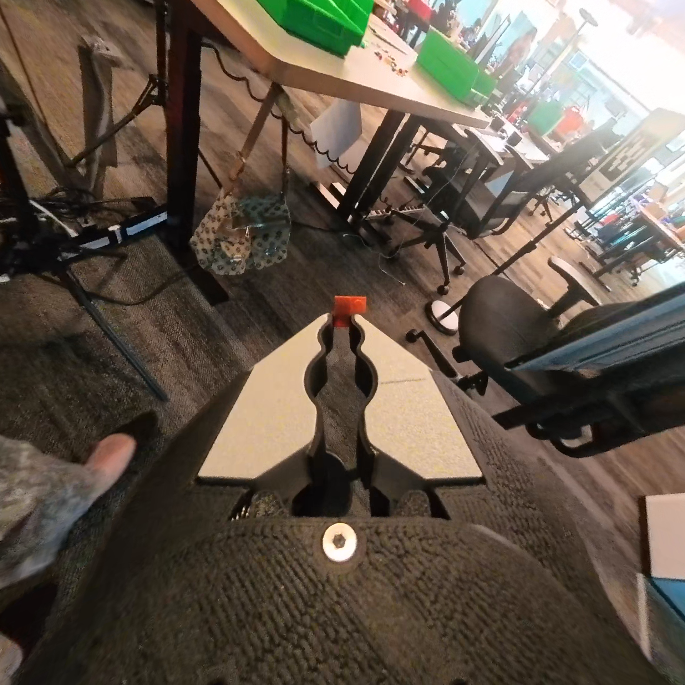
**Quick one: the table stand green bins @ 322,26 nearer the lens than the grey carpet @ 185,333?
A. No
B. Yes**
B.

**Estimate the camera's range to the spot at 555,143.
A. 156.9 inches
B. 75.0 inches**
A.

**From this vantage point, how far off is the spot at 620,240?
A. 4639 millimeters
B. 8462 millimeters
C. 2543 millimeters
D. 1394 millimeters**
A.

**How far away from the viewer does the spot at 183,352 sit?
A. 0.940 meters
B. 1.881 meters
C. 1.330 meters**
A.

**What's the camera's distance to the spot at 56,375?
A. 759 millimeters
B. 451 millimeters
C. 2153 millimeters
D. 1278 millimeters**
A.

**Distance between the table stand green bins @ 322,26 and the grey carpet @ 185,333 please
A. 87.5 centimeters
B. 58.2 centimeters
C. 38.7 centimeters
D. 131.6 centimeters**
A.

